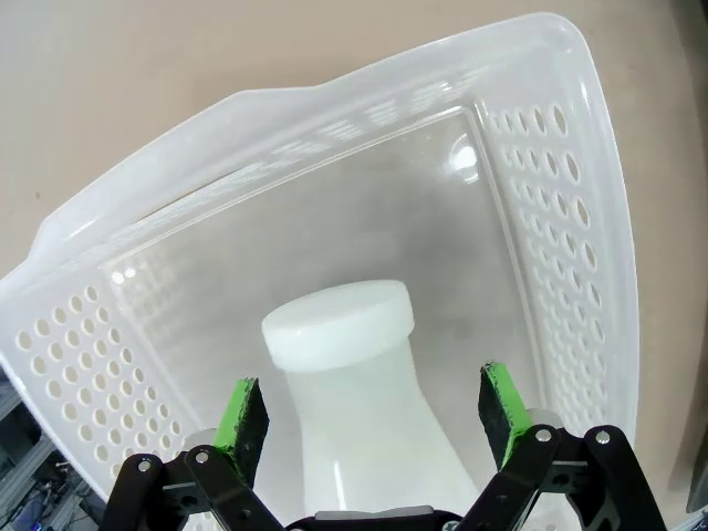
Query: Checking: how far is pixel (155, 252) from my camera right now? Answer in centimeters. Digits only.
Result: 16.7
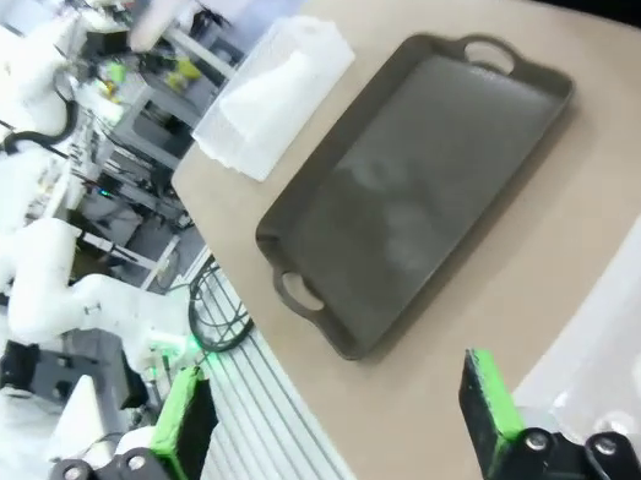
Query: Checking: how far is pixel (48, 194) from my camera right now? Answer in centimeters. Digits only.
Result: 230.2
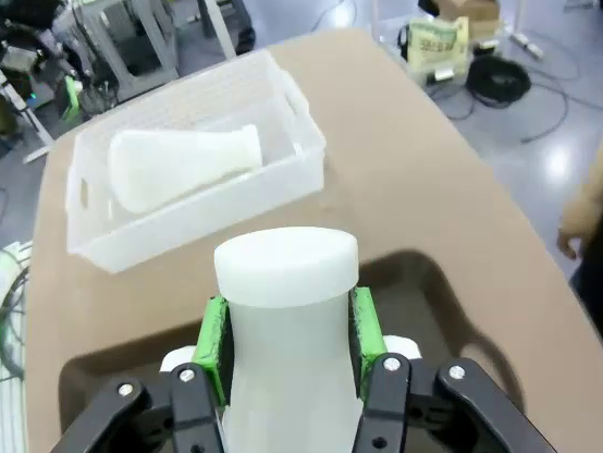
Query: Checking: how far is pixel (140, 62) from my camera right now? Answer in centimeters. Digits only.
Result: 216.3
